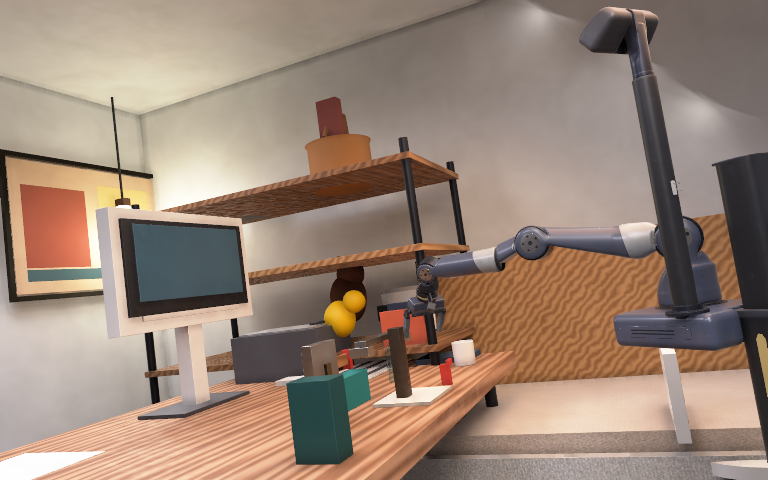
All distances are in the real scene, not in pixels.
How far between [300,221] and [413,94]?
3.614ft

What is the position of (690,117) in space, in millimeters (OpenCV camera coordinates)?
(1551, -620, 2876)

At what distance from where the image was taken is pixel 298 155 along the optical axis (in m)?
3.786

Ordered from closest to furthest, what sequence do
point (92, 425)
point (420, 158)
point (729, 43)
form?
point (92, 425)
point (420, 158)
point (729, 43)

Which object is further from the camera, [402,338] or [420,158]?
[420,158]

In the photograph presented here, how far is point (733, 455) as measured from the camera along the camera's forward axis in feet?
5.670

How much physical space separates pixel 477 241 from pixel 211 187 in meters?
1.975

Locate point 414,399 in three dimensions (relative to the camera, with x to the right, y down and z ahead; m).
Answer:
(0.093, 0.486, 1.731)

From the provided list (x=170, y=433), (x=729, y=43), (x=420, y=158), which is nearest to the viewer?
(x=170, y=433)

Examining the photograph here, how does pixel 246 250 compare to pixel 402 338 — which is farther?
pixel 246 250

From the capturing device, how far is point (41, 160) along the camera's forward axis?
11.392 feet

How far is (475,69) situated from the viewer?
130.77 inches

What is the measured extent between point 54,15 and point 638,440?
3201 mm

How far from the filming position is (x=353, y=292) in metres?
2.727

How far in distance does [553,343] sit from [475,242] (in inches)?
29.33

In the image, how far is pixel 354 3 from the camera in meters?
3.134

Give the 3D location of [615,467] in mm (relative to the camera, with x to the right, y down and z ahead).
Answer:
(756, 743, 1857)

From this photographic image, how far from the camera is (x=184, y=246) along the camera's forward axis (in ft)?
7.340

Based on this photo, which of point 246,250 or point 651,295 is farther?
point 246,250

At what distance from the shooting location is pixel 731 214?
4.072 feet

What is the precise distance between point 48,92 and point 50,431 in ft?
6.931

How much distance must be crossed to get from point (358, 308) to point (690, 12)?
7.367 feet

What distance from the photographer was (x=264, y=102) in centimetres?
390.3
